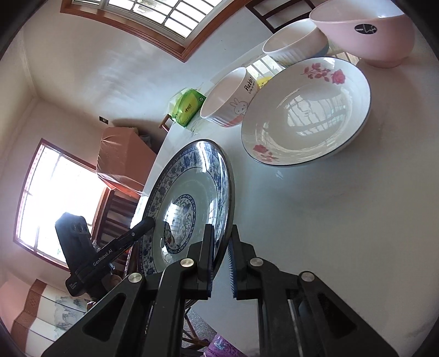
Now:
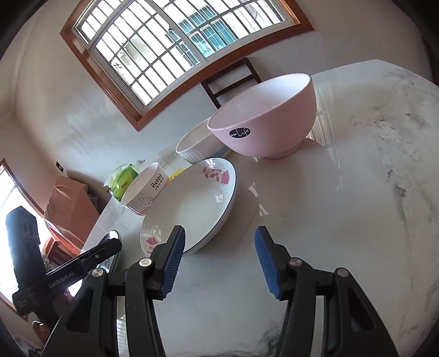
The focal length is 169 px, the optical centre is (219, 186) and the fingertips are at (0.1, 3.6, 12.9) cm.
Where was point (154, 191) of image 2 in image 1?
[248, 95]
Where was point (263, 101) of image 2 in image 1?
out of view
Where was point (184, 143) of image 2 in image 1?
[270, 47]
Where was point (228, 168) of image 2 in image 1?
[341, 67]
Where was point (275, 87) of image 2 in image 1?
out of view
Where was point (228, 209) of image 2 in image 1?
[370, 110]
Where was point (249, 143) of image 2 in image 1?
[369, 43]
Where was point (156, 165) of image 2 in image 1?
[242, 69]
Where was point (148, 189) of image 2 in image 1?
[241, 93]
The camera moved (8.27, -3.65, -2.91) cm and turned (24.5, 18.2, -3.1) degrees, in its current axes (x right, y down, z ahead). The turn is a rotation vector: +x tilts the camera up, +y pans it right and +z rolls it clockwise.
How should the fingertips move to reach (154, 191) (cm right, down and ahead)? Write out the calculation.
Same point in image 1: (248, 95)
Lens distortion: too large to triangulate
Depth ≈ 27.9 cm
Right of the camera ≈ -11.1 cm
Down from the camera ≈ 0.9 cm
From the fingertips = (right, down, depth) − fingertips = (-11.1, 0.9, 27.9) − (0.1, 3.6, 12.9) = (-11.2, -2.7, 15.0) cm
Would the fingertips close on that exact spot? no
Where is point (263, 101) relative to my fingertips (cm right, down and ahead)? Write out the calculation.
Same point in image 1: out of view, so can't triangulate
Depth ≈ 23.7 cm
Right of the camera ≈ 7.0 cm
Down from the camera ≈ -13.4 cm
From the fingertips = (right, down, depth) − fingertips = (7.0, -13.4, 23.7) − (0.1, 3.6, 12.9) = (6.9, -17.0, 10.8) cm
Would the fingertips close on that exact spot? no
